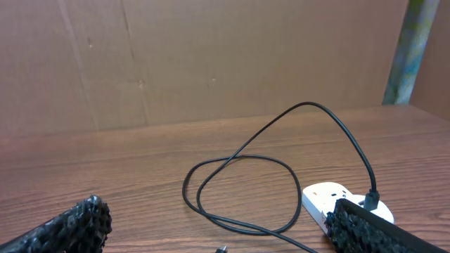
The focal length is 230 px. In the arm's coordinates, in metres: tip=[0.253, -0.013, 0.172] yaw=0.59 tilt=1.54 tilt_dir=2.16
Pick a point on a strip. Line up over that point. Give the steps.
Strip: at (325, 200)
Going straight down, the gripper lands: below the image
Gap right in the image ≈ 0.126 m
Gap up in the image ≈ 0.161 m
Image right, in the arm's axes = (cos(yaw), sin(yaw)) = (cos(0.59), sin(0.59)) = (0.831, 0.556)
Image up, in the arm's axes = (-sin(yaw), cos(yaw)) = (-0.556, 0.831)
Move = gap right * image right + gap up * image up = 0.126 * (0.831, 0.556) + 0.161 * (-0.556, 0.831) = (0.015, 0.204) m
Goal = tip + move = (0.253, -0.013) + (0.015, 0.204) = (0.268, 0.191) m
Distance to move = sqrt(0.015^2 + 0.204^2) = 0.205 m
Lined up before moving (within 0.02 m)? 0.205 >= 0.02, so no
